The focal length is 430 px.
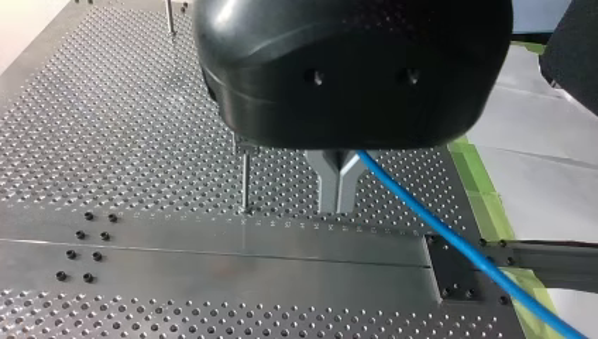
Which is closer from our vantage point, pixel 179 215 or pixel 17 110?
pixel 179 215

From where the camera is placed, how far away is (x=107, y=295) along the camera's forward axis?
1.588 feet

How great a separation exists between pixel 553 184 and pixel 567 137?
169 mm

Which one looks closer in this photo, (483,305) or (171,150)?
(483,305)

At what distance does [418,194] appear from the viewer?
65.2 cm

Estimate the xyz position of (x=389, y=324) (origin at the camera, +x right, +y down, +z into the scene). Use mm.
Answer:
(99, 163, 496)

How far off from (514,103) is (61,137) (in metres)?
0.84

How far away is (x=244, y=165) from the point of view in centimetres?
53.5

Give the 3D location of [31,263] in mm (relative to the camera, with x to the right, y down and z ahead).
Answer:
(-318, 94, 502)

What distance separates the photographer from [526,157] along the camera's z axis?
2.456ft

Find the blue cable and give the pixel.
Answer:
(452, 240)

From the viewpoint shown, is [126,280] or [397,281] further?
[397,281]

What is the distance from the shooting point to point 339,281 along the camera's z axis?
1.733 feet

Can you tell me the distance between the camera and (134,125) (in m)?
0.70

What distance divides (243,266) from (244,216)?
0.08 meters

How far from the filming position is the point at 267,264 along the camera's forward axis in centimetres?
53.5

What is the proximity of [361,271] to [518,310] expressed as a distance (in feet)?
0.64

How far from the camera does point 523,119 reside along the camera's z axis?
0.84 m
